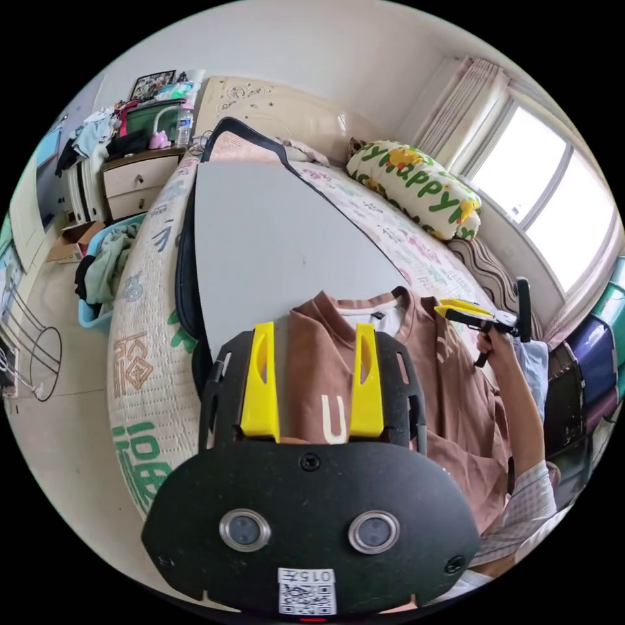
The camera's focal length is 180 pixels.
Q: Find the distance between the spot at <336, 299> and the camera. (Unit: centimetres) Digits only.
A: 30.6
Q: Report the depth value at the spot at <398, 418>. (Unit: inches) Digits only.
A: 2.4
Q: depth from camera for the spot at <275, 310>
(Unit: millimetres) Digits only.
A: 249
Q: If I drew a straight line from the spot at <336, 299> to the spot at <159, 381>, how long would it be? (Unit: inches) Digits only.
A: 11.2
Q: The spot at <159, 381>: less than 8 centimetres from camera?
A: no
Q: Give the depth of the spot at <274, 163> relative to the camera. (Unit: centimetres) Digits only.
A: 80.3
